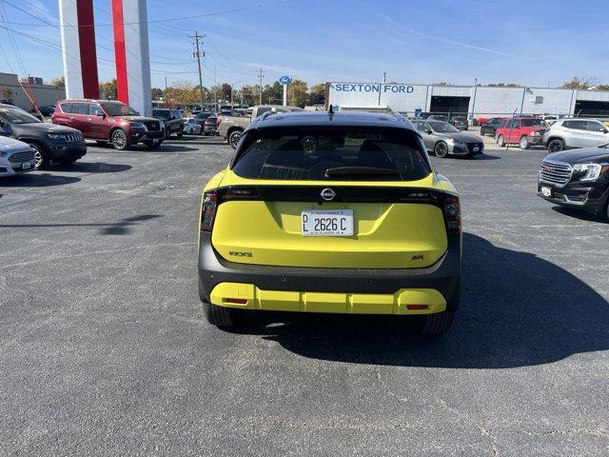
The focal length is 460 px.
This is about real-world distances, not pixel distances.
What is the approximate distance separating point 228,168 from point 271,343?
144cm

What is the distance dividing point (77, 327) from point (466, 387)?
123 inches

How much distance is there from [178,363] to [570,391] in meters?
2.74

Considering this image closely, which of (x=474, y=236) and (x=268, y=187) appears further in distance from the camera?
(x=474, y=236)

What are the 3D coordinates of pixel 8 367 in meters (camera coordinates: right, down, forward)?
(-2.12, 0.99, 3.27)

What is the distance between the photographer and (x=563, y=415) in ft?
9.34

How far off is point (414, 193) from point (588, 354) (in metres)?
1.99

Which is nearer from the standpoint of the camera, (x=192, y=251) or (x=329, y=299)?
(x=329, y=299)

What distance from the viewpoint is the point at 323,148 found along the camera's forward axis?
345 centimetres

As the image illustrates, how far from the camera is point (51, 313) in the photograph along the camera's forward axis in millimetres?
4148

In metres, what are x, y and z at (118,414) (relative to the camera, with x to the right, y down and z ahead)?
(-1.13, 1.13, 2.78)

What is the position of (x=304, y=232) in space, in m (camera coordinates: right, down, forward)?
(0.00, 0.03, 3.10)

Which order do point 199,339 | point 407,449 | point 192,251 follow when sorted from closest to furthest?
point 407,449 → point 199,339 → point 192,251

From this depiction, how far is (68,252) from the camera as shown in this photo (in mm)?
5887

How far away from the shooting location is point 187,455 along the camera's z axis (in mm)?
2461

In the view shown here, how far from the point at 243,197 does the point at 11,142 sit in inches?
401

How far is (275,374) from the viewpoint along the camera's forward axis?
10.7 ft

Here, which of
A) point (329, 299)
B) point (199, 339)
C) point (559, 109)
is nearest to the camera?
point (329, 299)

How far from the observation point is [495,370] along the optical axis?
10.9 ft

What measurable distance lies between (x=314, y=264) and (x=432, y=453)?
4.33 feet

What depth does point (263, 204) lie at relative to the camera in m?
3.12

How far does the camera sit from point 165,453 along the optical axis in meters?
2.47

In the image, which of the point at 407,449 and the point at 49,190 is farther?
the point at 49,190
